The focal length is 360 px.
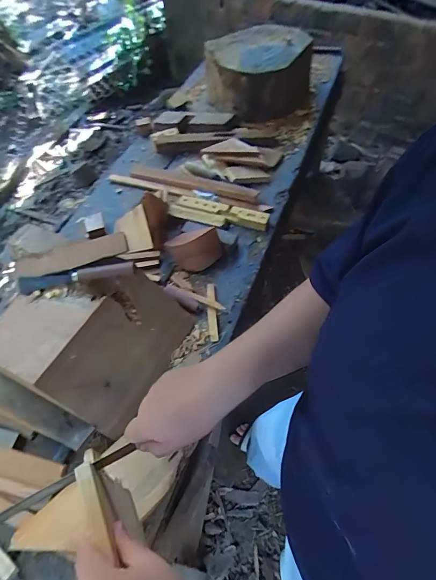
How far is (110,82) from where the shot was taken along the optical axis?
2.317 metres

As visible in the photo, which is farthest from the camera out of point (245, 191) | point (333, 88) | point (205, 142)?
point (333, 88)

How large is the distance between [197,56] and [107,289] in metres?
1.900

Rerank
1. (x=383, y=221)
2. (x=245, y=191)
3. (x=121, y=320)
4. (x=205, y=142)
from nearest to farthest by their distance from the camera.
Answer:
(x=383, y=221) < (x=121, y=320) < (x=245, y=191) < (x=205, y=142)

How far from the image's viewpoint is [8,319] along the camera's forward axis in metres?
0.725

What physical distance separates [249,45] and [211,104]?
256mm

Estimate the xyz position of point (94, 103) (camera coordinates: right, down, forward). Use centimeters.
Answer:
(-84.3, -128.1, 245.0)

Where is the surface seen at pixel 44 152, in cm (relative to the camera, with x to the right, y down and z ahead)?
(-112.0, -88.8, 230.8)

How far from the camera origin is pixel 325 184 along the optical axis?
1869 millimetres

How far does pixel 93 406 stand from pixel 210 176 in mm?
795

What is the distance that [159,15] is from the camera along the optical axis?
2.287 metres

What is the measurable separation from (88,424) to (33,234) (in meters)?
0.485

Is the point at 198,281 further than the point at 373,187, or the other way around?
the point at 373,187

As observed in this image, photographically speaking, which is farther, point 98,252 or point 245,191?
point 245,191

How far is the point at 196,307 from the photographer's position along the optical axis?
898 millimetres

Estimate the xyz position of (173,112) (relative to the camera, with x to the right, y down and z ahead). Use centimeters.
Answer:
(-17.4, -68.8, 138.8)

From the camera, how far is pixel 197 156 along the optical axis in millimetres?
1218

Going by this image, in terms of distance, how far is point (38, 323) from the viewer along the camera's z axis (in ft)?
2.370

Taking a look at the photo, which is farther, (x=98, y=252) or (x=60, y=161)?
(x=60, y=161)

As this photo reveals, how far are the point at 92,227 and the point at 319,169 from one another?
136.0 centimetres

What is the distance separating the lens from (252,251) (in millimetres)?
1008

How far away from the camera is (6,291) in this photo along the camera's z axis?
1.022m

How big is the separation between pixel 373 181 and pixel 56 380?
1.796 m
